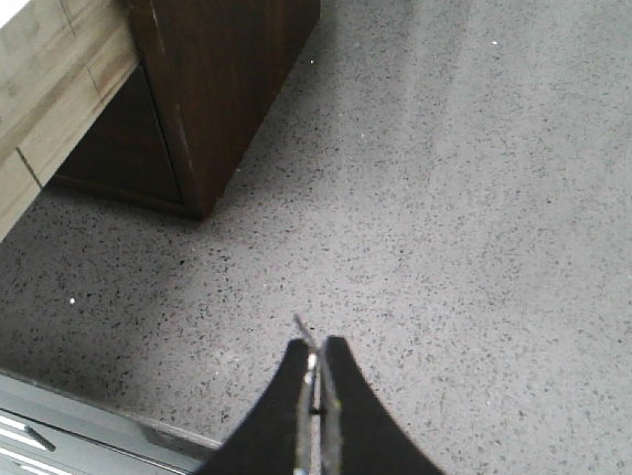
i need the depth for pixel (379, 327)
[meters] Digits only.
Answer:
0.303
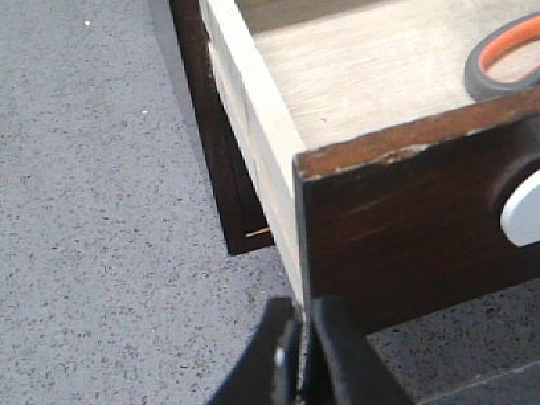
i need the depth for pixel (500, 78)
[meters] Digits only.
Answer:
0.275
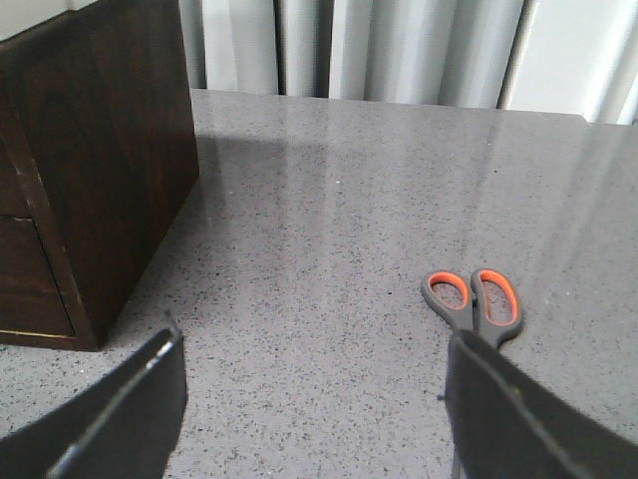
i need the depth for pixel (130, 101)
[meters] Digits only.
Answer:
0.356
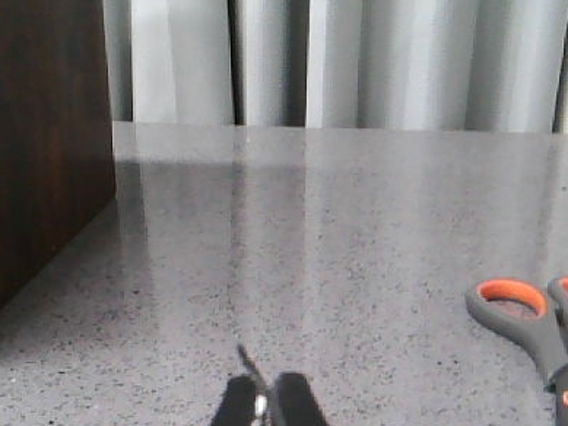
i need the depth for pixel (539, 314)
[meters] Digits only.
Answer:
0.353
